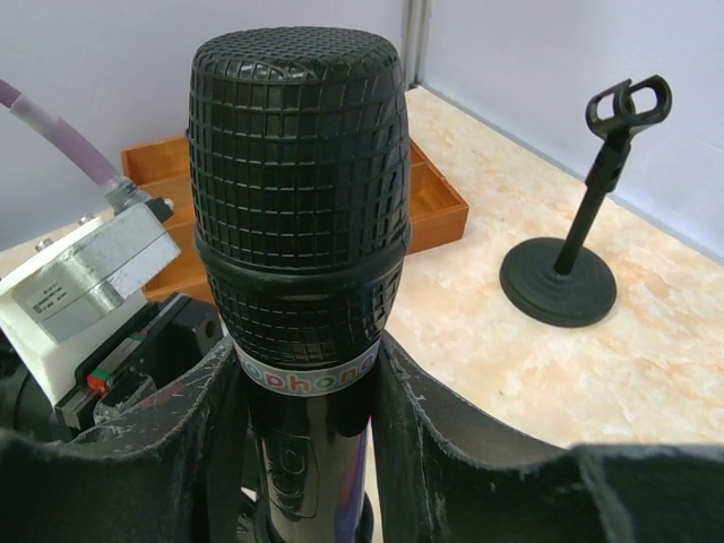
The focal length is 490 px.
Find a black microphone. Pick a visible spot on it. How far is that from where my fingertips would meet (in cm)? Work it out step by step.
Where the fingertips would meet: pixel (313, 342), depth ≈ 14.9 cm
Black microphone: pixel (296, 93), depth ≈ 7.0 cm
Forward = object depth − fingertip depth = 7.0 − 14.9 = -7.9 cm
Right of the fingertips ≈ 0.0 cm
Down from the fingertips ≈ -4.7 cm
Distance = √(forward² + right² + down²) = √((-7.9)² + 0.0² + (-4.7)²) = 9.2 cm
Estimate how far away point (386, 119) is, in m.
0.08
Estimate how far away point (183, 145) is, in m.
0.63
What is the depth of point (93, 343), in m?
0.18
